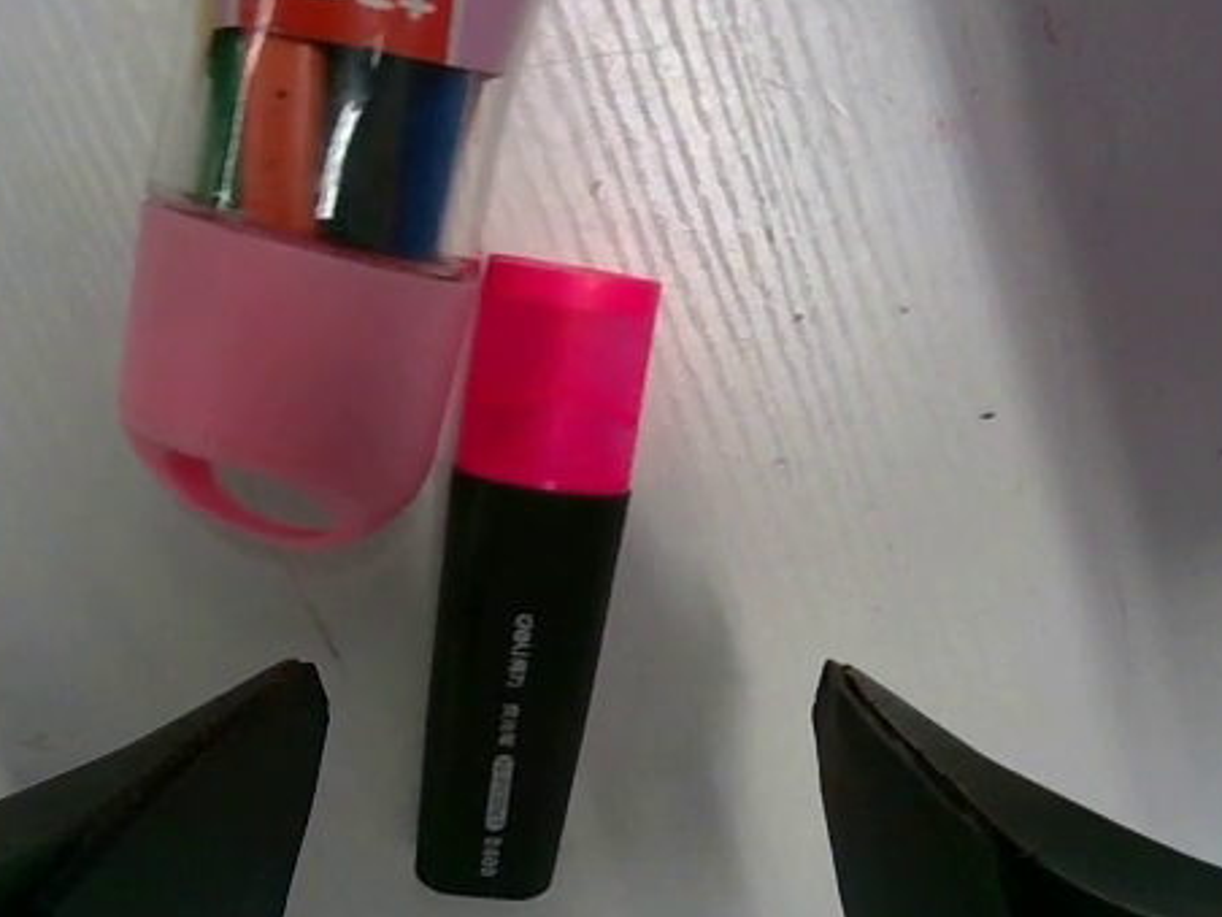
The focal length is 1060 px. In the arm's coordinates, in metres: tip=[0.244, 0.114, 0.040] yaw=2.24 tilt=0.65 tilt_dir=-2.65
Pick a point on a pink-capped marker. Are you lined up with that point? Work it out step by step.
Pink-capped marker: at (566, 336)
Going straight down, the gripper lands at: (557, 651)
Gap right in the image ~ 0.001 m
Gap up in the image ~ 0.048 m
Image right, in the arm's axes = (cos(yaw), sin(yaw)) = (cos(2.24), sin(2.24)) = (-0.620, 0.784)
Image up, in the arm's axes = (-sin(yaw), cos(yaw)) = (-0.784, -0.620)
Move = gap right * image right + gap up * image up = 0.001 * (-0.620, 0.784) + 0.048 * (-0.784, -0.620) = (-0.038, -0.029) m
Target = tip + move = (0.244, 0.114) + (-0.038, -0.029) = (0.206, 0.085) m
Length of the move = sqrt((-0.038)**2 + (-0.029)**2) = 0.048 m
Lined up (within 0.02 m)? 0.048 >= 0.02, so no
